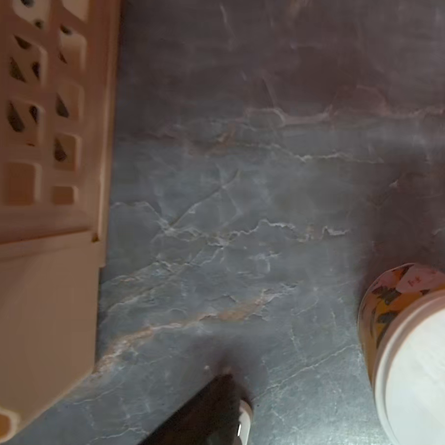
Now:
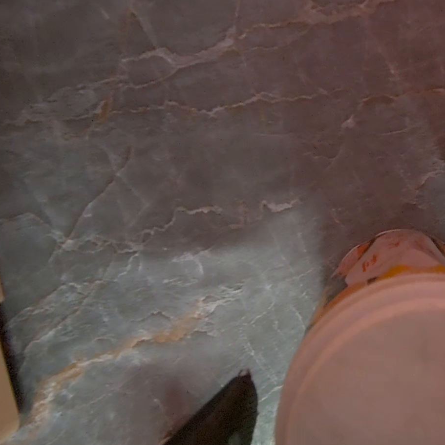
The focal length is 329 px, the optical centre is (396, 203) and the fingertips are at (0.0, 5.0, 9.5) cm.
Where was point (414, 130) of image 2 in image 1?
[435, 198]
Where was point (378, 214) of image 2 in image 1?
[402, 250]
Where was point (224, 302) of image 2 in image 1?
[280, 295]
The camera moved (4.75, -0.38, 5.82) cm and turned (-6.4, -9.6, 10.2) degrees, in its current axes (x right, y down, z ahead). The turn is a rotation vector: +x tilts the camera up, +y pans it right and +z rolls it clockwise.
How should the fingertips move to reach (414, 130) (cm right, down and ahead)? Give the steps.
Match in image 1: (435, 198)
Lens distortion: small
With the camera's turn undone = (435, 198) rotated by (6.4, 9.6, -10.2) degrees = (488, 148)
Parallax in x = 488 - 414 = 74 px
Pixels from centre = 488 - 396 = 92 px
Depth = (focal length * move right - pixels from centre * move ahead) / parallax = (329 * 4.75 - 92 * 5.82) / 74 = (1562.75 - 535.44) / 74 = 1027.31 / 74 = 13.9 cm
Right of the camera: about 0.8 cm
Down from the camera: about -2.9 cm
From the fingertips = (right, down, depth) - fingertips = (0.8, -2.9, 13.9) - (0.0, 5.0, 9.5) = (0.8, -7.9, 4.4) cm
Between the fingers? no
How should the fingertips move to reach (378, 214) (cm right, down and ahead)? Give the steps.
Match in image 1: (402, 250)
Lens distortion: small
With the camera's turn undone = (402, 250) rotated by (6.4, 9.6, -10.2) degrees = (462, 207)
Parallax in x = 462 - 378 = 84 px
Pixels from centre = 462 - 396 = 66 px
Depth = (focal length * move right - pixels from centre * move ahead) / parallax = (329 * 4.75 - 66 * 5.82) / 84 = (1562.75 - 384.12) / 84 = 1178.63 / 84 = 14.0 cm
Right of the camera = (x - centre x) * depth / focal length = (378 - 396) * 14.0 / 329 = -0.8 cm
Down from the camera = (y - centre y) * depth / focal length = (214 - 203) * 14.0 / 329 = 0.5 cm
From the fingertips = (right, down, depth) - fingertips = (-0.8, 0.5, 14.0) - (0.0, 5.0, 9.5) = (-0.8, -4.5, 4.5) cm
Between the fingers? no
